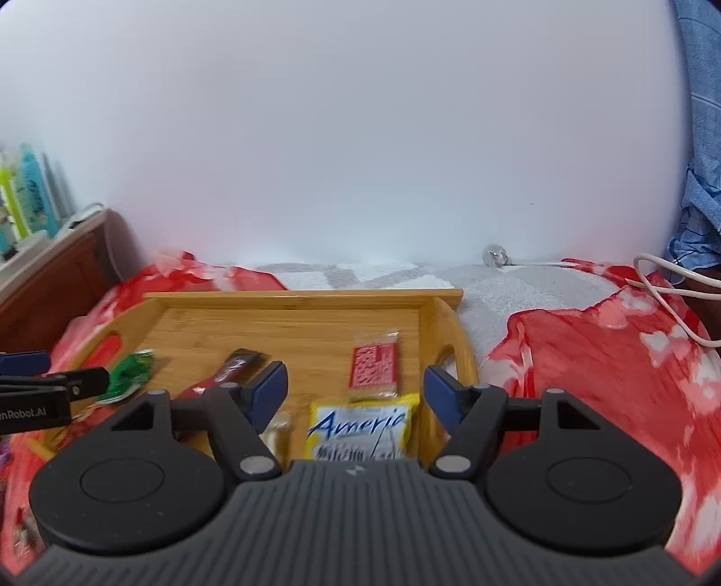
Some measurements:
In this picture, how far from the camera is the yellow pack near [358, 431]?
~20.2 cm
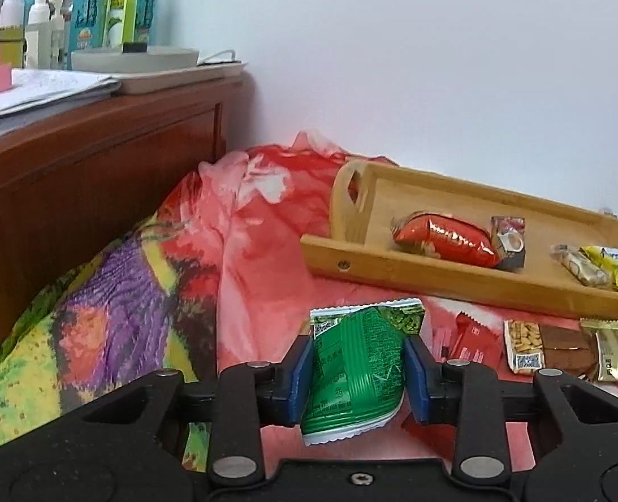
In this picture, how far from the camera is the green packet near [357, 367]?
~12.9 cm
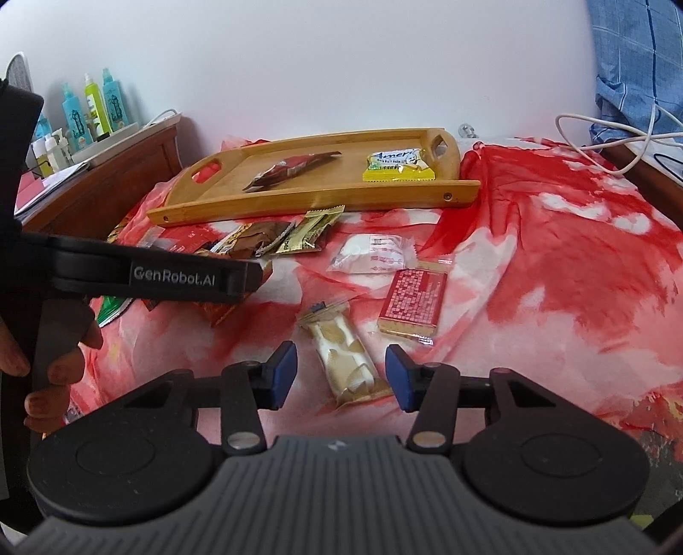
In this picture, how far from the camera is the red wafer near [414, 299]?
~20.0 cm
